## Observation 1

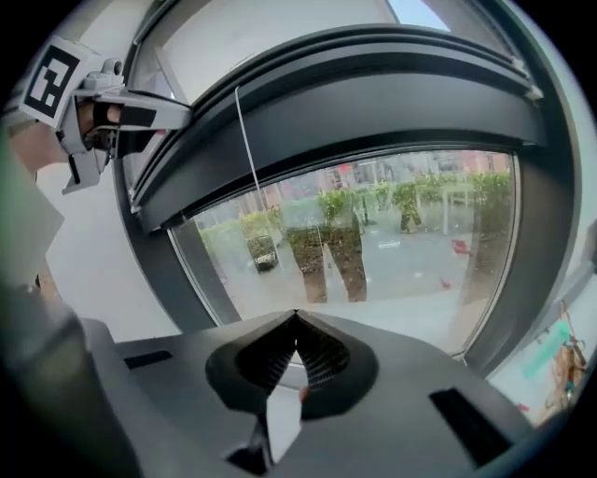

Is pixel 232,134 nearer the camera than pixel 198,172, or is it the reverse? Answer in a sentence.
From the camera's viewpoint, the closer of pixel 232,134 and pixel 198,172 is pixel 232,134.
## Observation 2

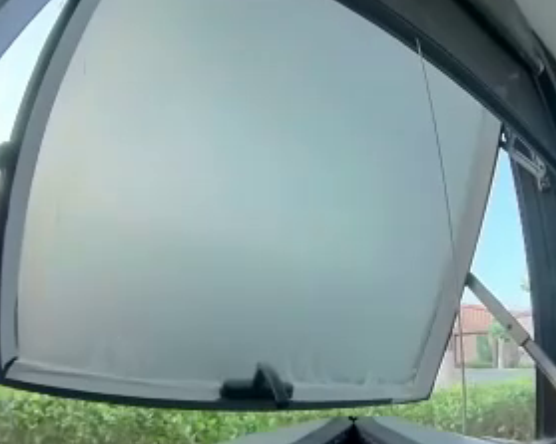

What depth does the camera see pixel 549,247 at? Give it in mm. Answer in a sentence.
The distance between the camera and pixel 549,247 comes out to 397 mm.
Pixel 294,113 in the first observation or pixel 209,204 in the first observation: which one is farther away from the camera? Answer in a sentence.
Between pixel 294,113 in the first observation and pixel 209,204 in the first observation, the greater distance from the camera belongs to pixel 209,204 in the first observation.
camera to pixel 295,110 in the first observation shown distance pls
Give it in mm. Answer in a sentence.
Relative to the camera, pixel 295,110 in the first observation shown sits at a depth of 106 mm.
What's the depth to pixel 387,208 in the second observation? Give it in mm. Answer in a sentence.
The picture puts pixel 387,208 in the second observation at a depth of 520 mm.
